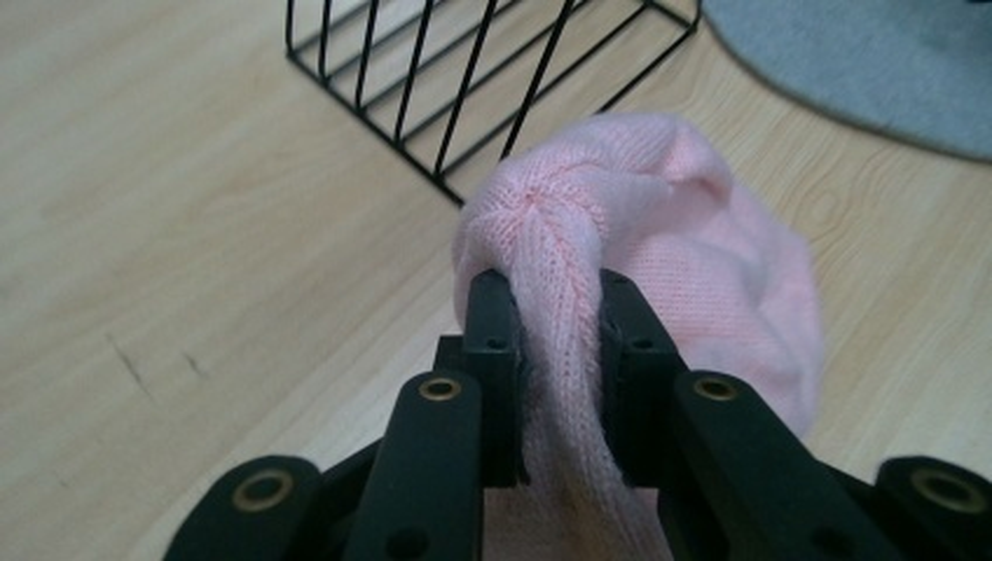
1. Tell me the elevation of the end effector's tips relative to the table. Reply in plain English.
The drop is 4.6 inches.
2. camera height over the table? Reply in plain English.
The camera is at 8.8 inches.
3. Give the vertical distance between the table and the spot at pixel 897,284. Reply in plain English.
It's 0.0 inches up.
